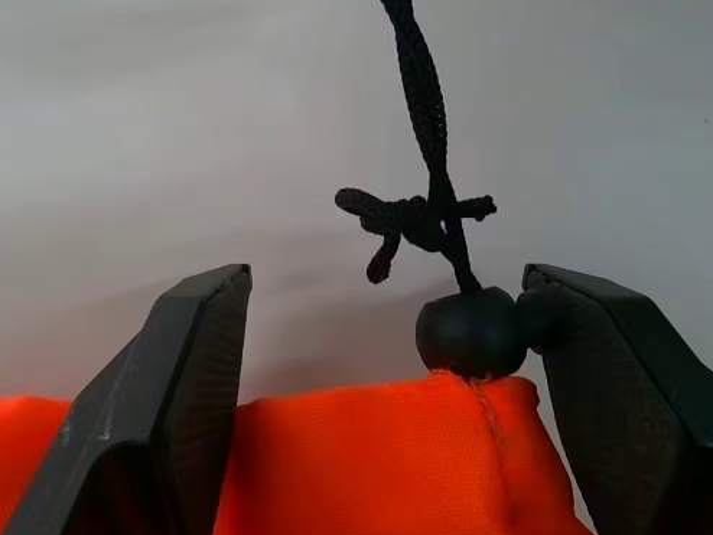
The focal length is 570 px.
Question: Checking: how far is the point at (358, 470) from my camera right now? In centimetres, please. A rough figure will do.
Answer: 8 cm

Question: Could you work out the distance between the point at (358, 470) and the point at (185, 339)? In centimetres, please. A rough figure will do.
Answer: 3 cm

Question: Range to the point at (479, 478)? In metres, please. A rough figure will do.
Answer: 0.08 m

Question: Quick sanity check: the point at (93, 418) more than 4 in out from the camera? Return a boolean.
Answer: false

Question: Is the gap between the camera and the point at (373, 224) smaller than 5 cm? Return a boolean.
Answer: false

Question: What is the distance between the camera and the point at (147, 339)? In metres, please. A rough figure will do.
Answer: 0.07 m

